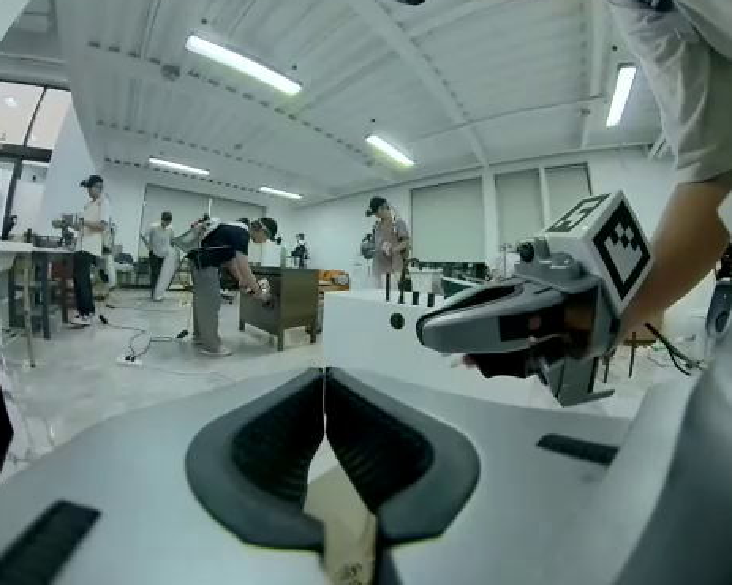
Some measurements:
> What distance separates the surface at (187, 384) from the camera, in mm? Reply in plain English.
In camera coordinates, the surface at (187, 384) has a depth of 1238 mm.
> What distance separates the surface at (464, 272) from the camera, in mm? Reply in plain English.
In camera coordinates, the surface at (464, 272) has a depth of 4861 mm.
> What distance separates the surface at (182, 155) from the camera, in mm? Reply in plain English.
In camera coordinates, the surface at (182, 155) has a depth of 3171 mm.
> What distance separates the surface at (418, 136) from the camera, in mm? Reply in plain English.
In camera coordinates, the surface at (418, 136) has a depth of 3495 mm.
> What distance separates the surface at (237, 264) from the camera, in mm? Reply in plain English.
In camera coordinates, the surface at (237, 264) has a depth of 1727 mm.
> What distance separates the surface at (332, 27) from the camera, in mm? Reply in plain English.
In camera coordinates, the surface at (332, 27) has a depth of 1394 mm.
